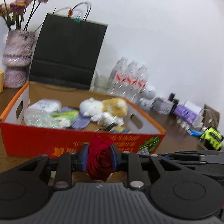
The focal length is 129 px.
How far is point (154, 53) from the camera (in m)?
0.624
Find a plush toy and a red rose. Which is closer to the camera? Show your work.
Plush toy: pixel (105, 107), depth ≈ 36.5 cm
Red rose: pixel (99, 160), depth ≈ 13.3 cm
Depths: 13.3 < 36.5
Answer: red rose
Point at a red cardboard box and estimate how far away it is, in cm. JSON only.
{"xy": [66, 139], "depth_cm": 18.8}
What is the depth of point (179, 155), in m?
0.180
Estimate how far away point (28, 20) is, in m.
0.319
